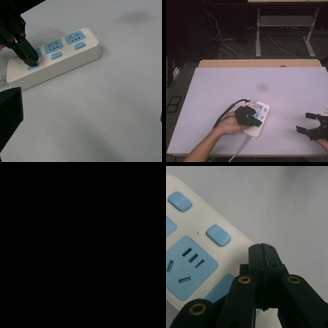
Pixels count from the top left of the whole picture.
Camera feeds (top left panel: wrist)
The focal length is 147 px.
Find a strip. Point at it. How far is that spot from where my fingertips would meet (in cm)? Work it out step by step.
Where the fingertips would meet: at (88, 89), depth ≈ 11.2 cm
Strip: at (69, 56), depth ≈ 23.5 cm
Forward = object depth - fingertip depth = 23.5 - 11.2 = 12.3 cm
Right of the fingertips ≈ -2.1 cm
Down from the fingertips ≈ -4.6 cm
Straight-line distance = √(forward² + right² + down²) = √(12.3² + (-2.1)² + (-4.6)²) = 13.3 cm
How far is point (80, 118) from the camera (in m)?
0.189
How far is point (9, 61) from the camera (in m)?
0.276
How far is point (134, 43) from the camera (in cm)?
25.4
